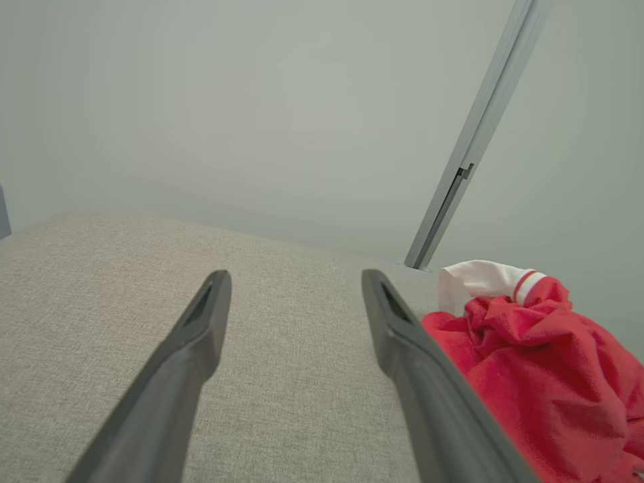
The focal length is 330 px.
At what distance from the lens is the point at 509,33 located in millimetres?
616

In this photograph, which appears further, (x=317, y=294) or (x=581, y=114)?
(x=581, y=114)

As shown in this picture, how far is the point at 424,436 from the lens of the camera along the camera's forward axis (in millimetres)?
62

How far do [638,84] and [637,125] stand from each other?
82 millimetres

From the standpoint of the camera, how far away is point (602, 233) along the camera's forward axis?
2.590 feet

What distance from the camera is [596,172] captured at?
0.729 m

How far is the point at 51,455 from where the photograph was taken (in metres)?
0.157

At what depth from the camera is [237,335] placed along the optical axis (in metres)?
0.264

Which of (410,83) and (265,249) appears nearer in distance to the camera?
(265,249)

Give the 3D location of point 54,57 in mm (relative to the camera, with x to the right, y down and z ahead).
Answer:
(-491, -341, 571)

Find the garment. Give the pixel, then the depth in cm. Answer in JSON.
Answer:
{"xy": [545, 376], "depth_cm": 19.9}

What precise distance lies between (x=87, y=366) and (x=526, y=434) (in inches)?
11.26

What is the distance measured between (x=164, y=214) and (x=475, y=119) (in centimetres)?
68.1

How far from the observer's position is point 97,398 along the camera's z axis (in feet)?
0.619

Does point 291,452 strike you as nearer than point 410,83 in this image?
Yes

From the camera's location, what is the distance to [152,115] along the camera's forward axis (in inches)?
24.76

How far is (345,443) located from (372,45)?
0.633 metres

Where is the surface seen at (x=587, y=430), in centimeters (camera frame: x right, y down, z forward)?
(15.1, 10.7, 18.2)
